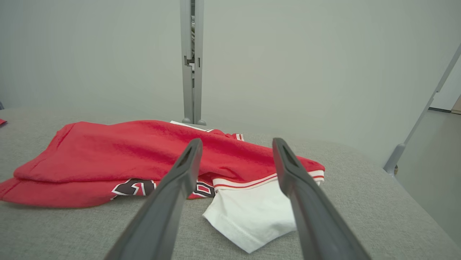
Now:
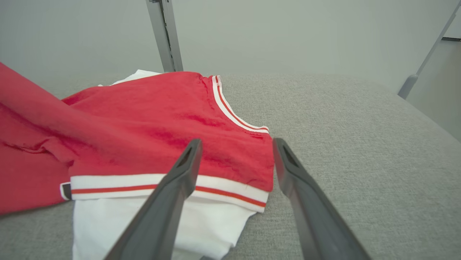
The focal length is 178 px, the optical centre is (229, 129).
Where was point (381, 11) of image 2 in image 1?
[369, 91]
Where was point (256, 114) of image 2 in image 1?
hidden
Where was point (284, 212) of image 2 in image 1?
[279, 249]
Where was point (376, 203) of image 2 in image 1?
hidden
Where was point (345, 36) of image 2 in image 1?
[339, 108]
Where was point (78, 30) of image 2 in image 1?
[121, 78]
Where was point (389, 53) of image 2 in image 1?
[379, 125]
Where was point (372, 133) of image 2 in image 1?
[350, 197]
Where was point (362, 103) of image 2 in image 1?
[346, 171]
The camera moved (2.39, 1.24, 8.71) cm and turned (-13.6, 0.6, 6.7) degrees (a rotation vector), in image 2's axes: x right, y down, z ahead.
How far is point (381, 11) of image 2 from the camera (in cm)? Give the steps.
Same point in image 1: (369, 91)
Lens distortion: too large to triangulate
Depth by eye ≈ 55.1 cm
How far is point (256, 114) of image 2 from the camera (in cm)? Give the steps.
Same point in image 1: hidden, so can't triangulate
Depth by eye ≈ 24.5 cm
